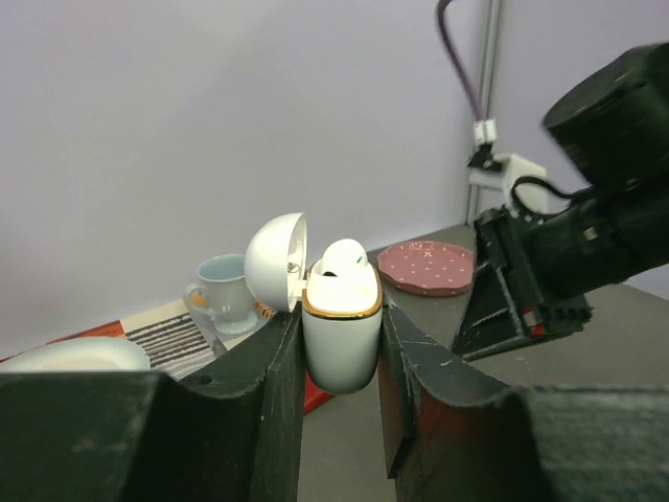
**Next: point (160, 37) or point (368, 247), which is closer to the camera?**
Point (160, 37).

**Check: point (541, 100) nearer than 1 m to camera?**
Yes.

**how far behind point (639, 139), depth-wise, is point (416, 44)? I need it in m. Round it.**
0.58 m.

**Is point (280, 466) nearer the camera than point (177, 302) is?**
Yes.

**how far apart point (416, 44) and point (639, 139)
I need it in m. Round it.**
0.67 m.

